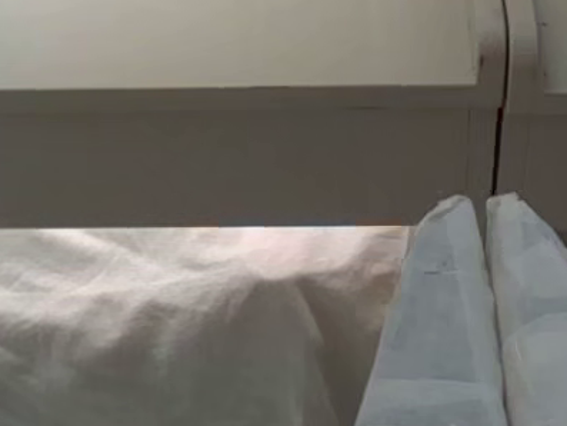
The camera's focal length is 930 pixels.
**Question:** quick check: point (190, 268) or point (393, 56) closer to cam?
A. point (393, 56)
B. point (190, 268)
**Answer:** A.

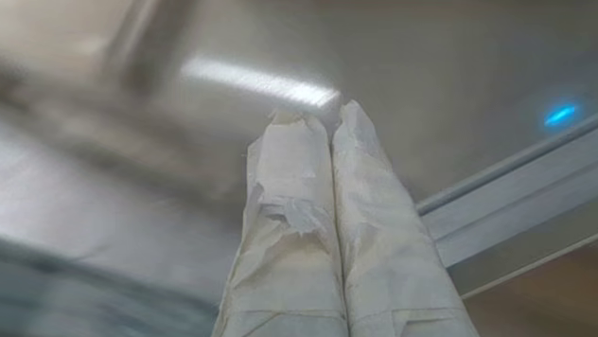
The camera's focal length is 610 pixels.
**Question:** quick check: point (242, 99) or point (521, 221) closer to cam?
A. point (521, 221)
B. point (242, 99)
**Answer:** A.

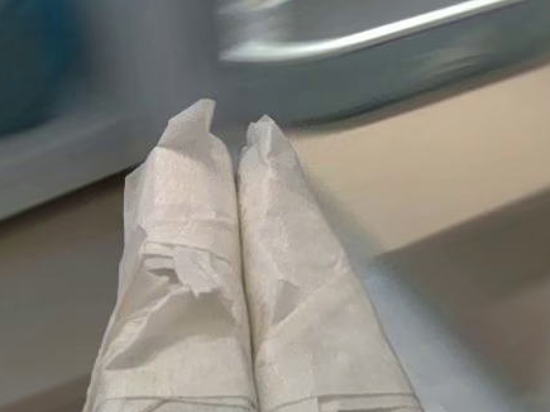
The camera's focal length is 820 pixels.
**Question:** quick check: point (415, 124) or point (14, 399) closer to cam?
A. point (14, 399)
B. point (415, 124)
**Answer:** A.

